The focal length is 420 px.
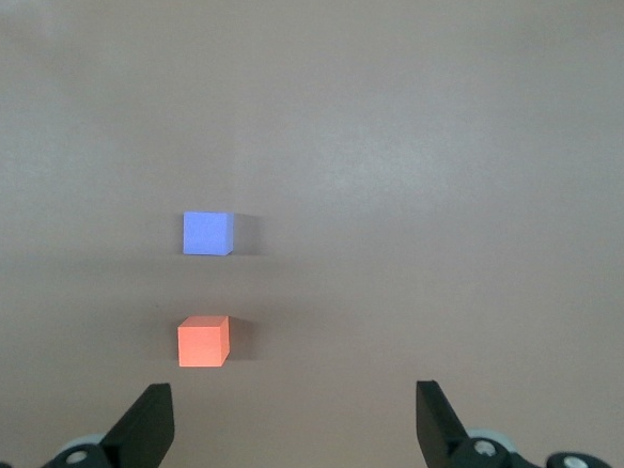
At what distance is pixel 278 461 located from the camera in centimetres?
68.0

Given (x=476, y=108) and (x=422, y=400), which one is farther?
(x=476, y=108)

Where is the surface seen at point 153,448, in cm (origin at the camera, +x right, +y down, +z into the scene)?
(-5.1, 6.9, 13.3)

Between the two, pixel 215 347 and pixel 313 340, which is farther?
pixel 313 340

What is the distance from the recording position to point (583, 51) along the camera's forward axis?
62.1 centimetres

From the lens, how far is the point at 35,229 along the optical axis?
2.140ft

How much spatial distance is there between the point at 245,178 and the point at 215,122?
0.097 m

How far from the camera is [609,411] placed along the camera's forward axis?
667 millimetres

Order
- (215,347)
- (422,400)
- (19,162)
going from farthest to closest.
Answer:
(19,162), (215,347), (422,400)

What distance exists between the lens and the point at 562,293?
65.2 cm

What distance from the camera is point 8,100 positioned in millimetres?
636

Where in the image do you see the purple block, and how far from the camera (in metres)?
(207, 234), 0.585 metres

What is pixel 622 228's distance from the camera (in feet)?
2.107

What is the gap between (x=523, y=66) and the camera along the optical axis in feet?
2.046

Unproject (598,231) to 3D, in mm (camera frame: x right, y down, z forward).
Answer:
(458, -4, 643)

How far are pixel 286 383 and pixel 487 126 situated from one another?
1.692 feet

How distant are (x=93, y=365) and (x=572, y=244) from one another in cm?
79.4

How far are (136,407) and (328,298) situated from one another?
1.739 feet
